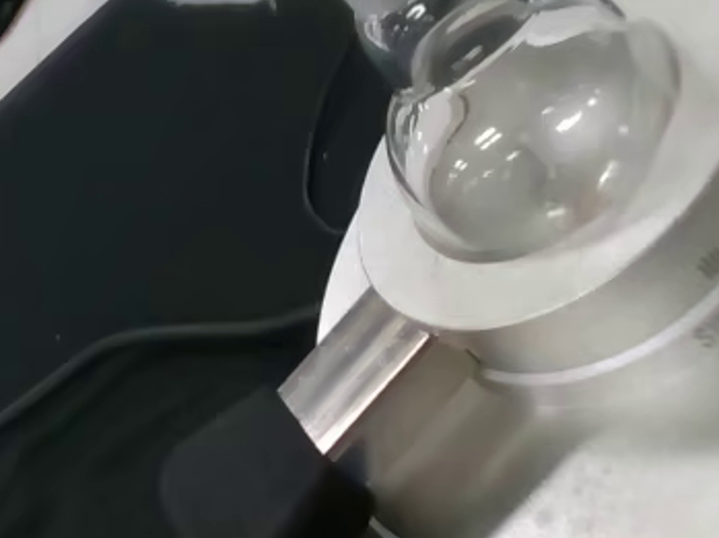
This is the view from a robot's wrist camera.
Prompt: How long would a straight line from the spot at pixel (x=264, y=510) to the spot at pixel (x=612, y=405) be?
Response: 61 millimeters.

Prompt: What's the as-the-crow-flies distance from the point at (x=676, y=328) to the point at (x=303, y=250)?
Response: 262 millimeters.

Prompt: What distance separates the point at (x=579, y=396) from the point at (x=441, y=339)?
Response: 25 millimeters.

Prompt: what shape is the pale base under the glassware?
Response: round, like a disc

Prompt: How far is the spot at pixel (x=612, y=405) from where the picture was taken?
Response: 211 millimeters.

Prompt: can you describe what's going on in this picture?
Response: clear, rounded glassware sits on a pale base at the upper right, with bright reflections on the glass. a shiny silver piece joined to something black reaches in from the bottom. most of the left side is dark, with a cord-like line running across it.

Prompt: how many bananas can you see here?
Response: there are no bananas in view.

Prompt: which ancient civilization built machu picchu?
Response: machu picchu was built by the inca.

